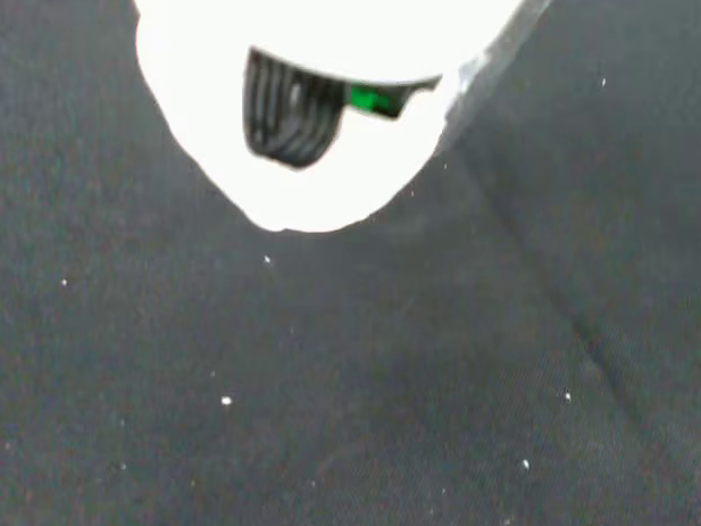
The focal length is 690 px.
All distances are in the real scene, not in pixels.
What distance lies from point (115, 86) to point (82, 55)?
1.2 centimetres

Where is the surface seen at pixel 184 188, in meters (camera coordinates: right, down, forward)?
(-0.040, -0.018, 0.170)

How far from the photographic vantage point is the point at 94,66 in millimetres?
178

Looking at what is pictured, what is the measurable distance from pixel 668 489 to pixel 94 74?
0.174m

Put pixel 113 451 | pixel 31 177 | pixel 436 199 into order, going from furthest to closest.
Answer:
pixel 436 199 → pixel 31 177 → pixel 113 451

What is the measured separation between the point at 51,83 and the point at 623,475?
16.8 centimetres

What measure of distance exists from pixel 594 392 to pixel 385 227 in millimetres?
67

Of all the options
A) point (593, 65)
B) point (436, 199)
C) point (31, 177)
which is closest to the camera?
point (31, 177)

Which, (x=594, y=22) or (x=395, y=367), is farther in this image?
(x=594, y=22)

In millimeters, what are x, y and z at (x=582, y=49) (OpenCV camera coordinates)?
(77, -71, 232)

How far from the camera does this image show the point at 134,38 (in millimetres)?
186

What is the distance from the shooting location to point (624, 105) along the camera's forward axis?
225mm

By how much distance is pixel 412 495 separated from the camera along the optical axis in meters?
0.151

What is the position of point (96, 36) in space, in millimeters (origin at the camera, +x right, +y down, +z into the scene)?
(-66, -59, 183)

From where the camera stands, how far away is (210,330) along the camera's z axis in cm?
15.5

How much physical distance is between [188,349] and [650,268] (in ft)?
0.425

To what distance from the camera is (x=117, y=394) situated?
14.4 cm

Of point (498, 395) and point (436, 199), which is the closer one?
point (498, 395)

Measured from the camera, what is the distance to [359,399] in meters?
0.157

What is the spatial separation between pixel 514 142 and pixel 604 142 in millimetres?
32

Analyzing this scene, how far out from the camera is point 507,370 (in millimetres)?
170

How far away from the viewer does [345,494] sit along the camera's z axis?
0.483 feet

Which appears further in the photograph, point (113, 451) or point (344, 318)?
point (344, 318)
